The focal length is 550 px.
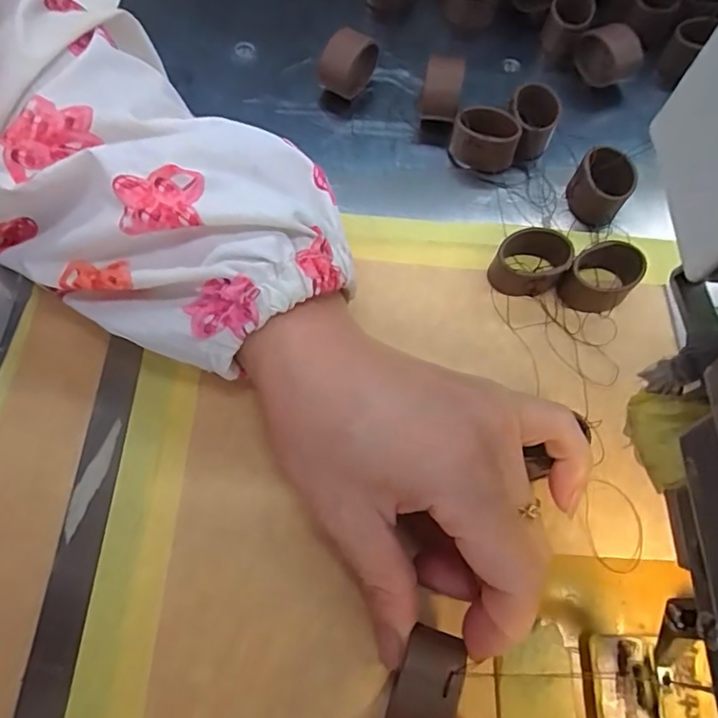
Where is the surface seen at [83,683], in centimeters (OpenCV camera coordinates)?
(-8.8, 10.3, 17.1)

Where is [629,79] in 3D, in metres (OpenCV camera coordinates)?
(0.142, -0.147, 0.292)

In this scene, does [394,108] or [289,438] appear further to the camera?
[394,108]

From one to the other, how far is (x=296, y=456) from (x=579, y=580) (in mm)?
111

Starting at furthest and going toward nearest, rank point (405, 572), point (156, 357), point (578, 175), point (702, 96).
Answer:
1. point (578, 175)
2. point (156, 357)
3. point (405, 572)
4. point (702, 96)

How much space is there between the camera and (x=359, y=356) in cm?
17.6

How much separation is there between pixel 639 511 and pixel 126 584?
0.187m

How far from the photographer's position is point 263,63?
29.9cm

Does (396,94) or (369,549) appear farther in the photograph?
(396,94)

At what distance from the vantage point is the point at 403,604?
17.0cm

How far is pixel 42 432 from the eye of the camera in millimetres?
205

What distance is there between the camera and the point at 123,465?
202 millimetres

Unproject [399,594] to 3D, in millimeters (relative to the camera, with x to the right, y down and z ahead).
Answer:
(13, 73, 169)

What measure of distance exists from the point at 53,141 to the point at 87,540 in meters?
0.136

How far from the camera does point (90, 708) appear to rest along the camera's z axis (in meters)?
0.169

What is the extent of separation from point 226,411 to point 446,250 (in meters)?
0.120

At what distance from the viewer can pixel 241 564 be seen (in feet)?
0.618

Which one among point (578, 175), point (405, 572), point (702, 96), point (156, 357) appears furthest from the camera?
point (578, 175)

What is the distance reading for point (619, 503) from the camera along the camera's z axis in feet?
0.682

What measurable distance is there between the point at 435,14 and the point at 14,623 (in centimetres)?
35.8

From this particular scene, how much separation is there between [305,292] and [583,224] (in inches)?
6.03

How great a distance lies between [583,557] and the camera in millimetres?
198

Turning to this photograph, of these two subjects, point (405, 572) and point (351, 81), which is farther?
point (351, 81)
